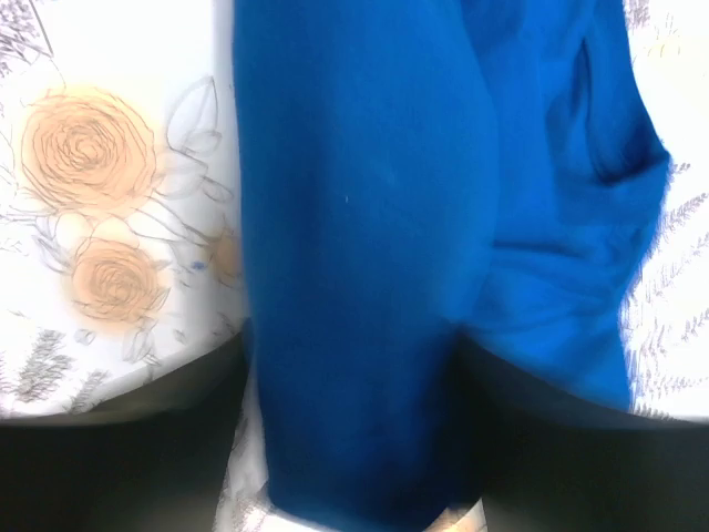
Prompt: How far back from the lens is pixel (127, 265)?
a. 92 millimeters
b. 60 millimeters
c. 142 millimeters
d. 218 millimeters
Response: c. 142 millimeters

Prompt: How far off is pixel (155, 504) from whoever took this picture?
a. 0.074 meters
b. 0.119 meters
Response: a. 0.074 meters

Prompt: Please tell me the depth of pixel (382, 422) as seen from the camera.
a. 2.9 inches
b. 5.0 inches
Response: b. 5.0 inches

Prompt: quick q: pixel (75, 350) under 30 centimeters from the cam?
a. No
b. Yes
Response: b. Yes

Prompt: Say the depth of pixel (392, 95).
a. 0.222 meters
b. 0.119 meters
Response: b. 0.119 meters

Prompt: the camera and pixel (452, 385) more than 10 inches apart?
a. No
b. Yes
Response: a. No

